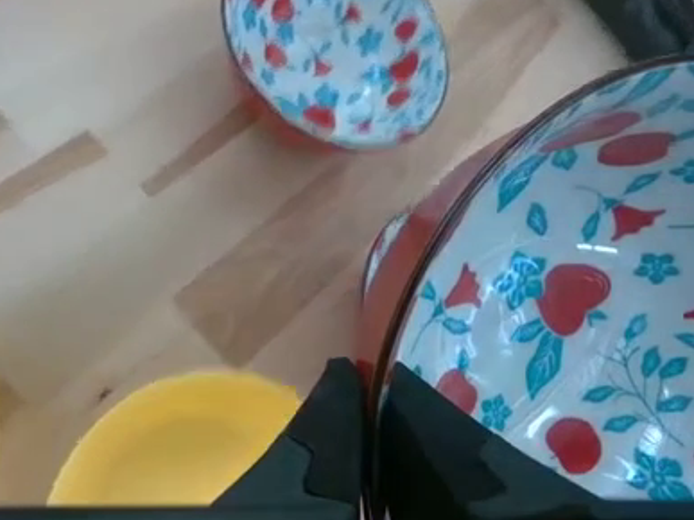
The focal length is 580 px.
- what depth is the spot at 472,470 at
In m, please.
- The depth of the spot at 472,470 is 0.065 metres.
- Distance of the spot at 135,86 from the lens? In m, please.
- Looking through the camera, the spot at 135,86 is about 0.288 metres away.
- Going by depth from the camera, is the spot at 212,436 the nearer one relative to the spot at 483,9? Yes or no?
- Yes
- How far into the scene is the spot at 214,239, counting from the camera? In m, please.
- The camera sees the spot at 214,239 at a depth of 0.285 metres.
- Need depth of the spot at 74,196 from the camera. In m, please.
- The z-distance from the camera to the spot at 74,196 is 0.260 metres.
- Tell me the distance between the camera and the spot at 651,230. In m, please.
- Relative to the camera, the spot at 651,230 sits at a depth of 0.148 metres.
